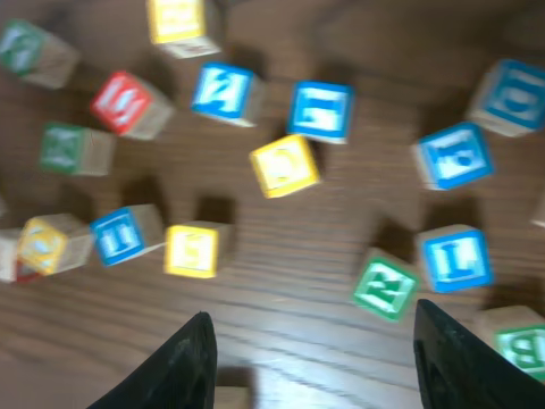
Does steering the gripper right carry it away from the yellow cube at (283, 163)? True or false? True.
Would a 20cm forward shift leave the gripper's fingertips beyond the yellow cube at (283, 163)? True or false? True.
